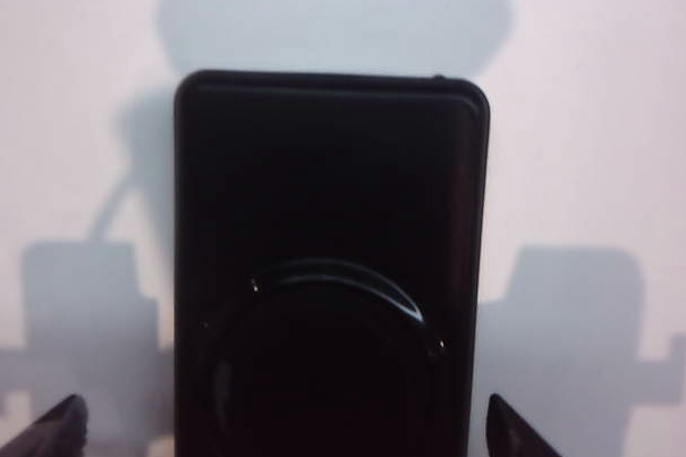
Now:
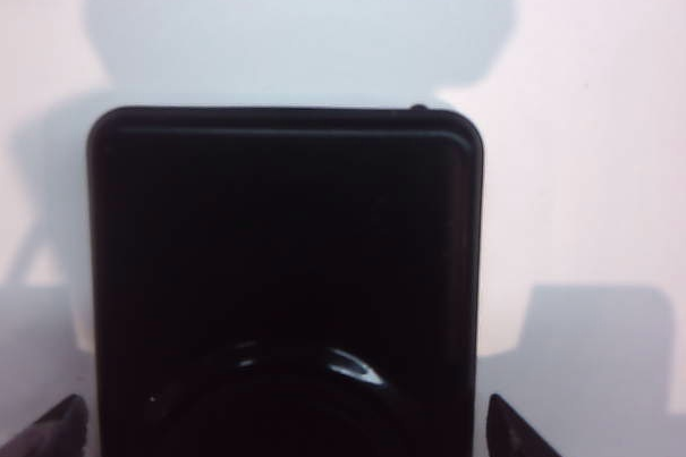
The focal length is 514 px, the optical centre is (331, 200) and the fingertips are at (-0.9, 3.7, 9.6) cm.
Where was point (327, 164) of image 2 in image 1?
[362, 120]
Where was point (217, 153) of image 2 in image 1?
[277, 108]
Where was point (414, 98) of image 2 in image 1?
[434, 70]
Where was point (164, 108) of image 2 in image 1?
[236, 71]
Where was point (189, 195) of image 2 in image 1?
[254, 142]
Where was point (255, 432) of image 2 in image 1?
[296, 336]
